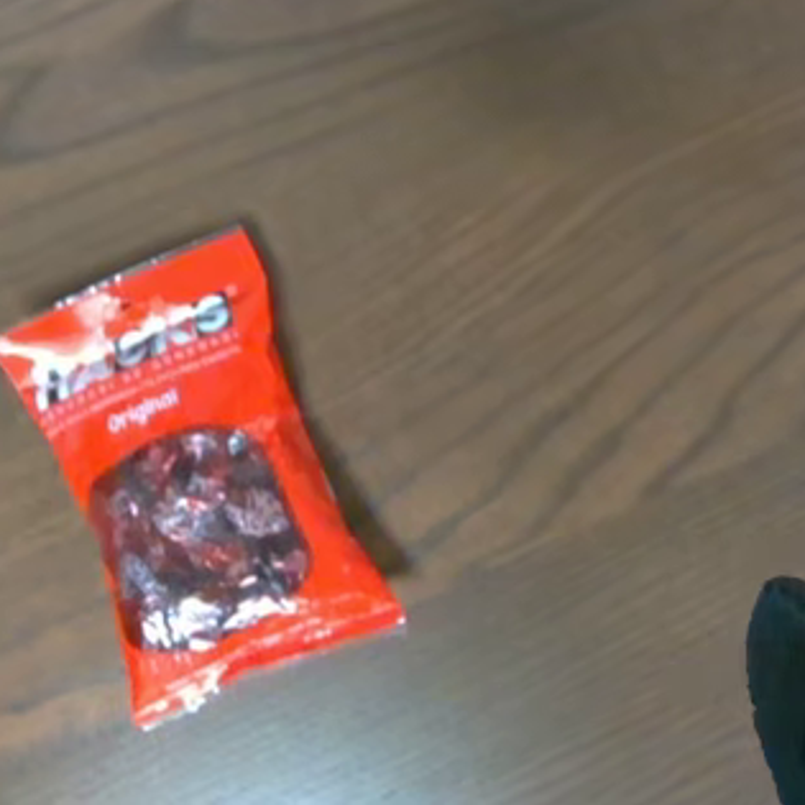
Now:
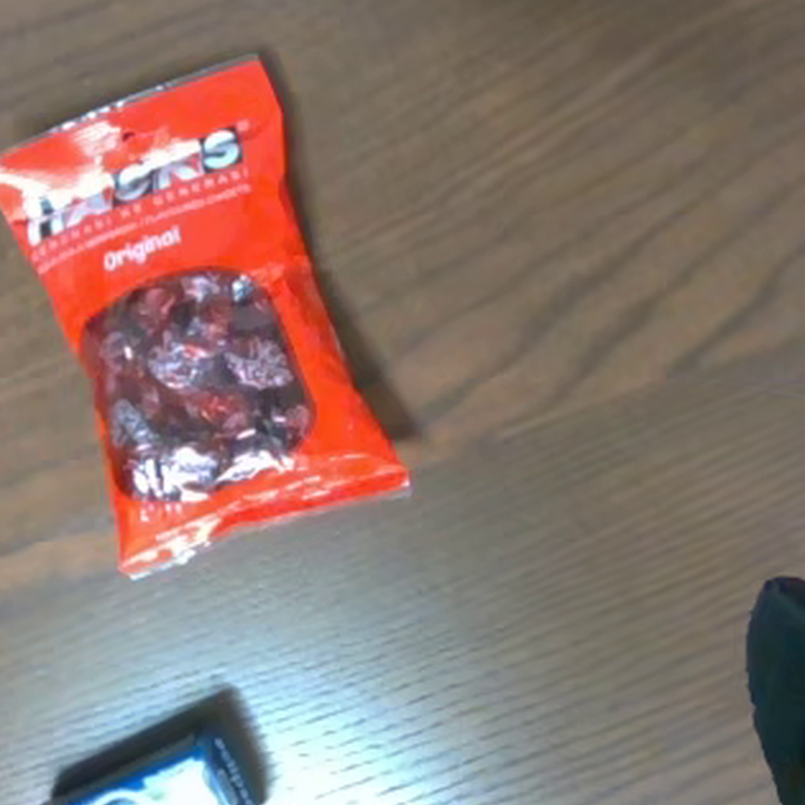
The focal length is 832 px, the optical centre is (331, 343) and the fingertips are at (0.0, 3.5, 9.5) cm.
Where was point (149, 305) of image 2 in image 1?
[152, 463]
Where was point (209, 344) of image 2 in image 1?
[209, 497]
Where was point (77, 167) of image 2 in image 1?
[81, 336]
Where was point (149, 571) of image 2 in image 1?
[161, 721]
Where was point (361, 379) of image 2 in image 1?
[353, 520]
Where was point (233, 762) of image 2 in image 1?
out of view
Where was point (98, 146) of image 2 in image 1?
[99, 317]
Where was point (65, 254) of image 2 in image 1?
[71, 418]
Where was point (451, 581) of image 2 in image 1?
[453, 713]
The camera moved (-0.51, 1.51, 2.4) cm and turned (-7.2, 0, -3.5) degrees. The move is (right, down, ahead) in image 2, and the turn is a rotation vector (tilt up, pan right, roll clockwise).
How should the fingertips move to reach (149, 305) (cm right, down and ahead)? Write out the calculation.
In image 1: (152, 463)
Lens distortion: small
Corrected for the turn = (152, 463) rotated by (7.2, 0, 3.5) degrees = (150, 347)
Parallax in y = 347 - 305 = 42 px
Pixels from centre = 347 - 343 = 4 px
Depth = (focal length × move down - pixels from centre × move ahead) / parallax = (832 × 1.51 - 4 × 2.4) / 42 = (1256.32 - 9.6) / 42 = 1246.72 / 42 = 29.7 cm
Right of the camera = (x - centre x) × depth / focal length = (149 - 331) × 29.7 / 832 = -6.5 cm
Down from the camera = (y - centre y) × depth / focal length = (305 - 343) × 29.7 / 832 = -1.4 cm
From the fingertips = (right, down, depth) - fingertips = (-6.5, -1.4, 29.7) - (0.0, 3.5, 9.5) = (-6.5, -4.9, 20.2) cm
Between the fingers? no
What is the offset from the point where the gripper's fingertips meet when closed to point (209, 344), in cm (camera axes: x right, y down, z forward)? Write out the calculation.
In image 1: (209, 497)
Lens distortion: small
Corrected for the turn = (209, 497) rotated by (7.2, 0, 3.5) degrees = (205, 383)
Parallax in y = 383 - 344 = 39 px
Pixels from centre = 383 - 343 = 40 px
Depth = (focal length × move down - pixels from centre × move ahead) / parallax = (832 × 1.51 - 40 × 2.4) / 39 = (1256.32 - 96) / 39 = 1160.32 / 39 = 29.8 cm
Right of the camera = (x - centre x) × depth / focal length = (209 - 331) × 29.8 / 832 = -4.4 cm
Down from the camera = (y - centre y) × depth / focal length = (344 - 343) × 29.8 / 832 = 0.0 cm
From the fingertips = (right, down, depth) - fingertips = (-4.4, 0.0, 29.8) - (0.0, 3.5, 9.5) = (-4.4, -3.5, 20.3) cm
Between the fingers? no
